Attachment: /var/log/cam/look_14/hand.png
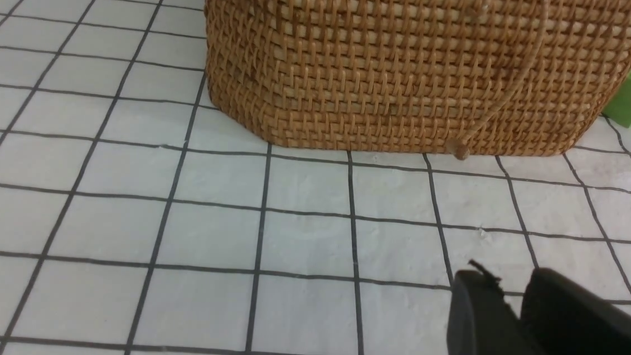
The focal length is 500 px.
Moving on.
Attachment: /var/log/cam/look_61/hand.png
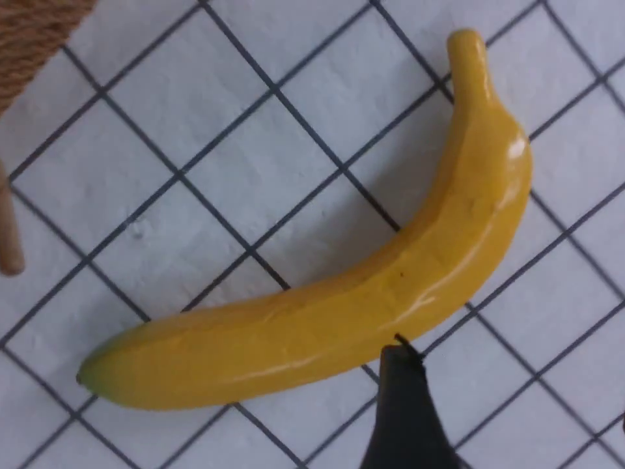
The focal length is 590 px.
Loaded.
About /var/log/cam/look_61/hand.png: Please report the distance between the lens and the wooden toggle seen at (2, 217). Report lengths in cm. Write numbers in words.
Twenty-two centimetres

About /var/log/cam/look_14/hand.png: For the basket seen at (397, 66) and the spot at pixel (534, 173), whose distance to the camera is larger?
The spot at pixel (534, 173)

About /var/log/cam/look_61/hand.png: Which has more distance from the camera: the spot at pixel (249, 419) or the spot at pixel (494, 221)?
The spot at pixel (249, 419)

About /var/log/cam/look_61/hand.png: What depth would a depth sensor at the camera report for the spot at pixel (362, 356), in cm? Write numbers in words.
Twenty centimetres

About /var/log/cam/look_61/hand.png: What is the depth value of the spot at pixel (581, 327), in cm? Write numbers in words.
Twenty-five centimetres

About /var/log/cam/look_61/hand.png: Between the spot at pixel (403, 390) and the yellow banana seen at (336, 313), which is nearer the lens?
The spot at pixel (403, 390)

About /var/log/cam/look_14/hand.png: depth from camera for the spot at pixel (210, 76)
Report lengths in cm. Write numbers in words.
Thirty-two centimetres

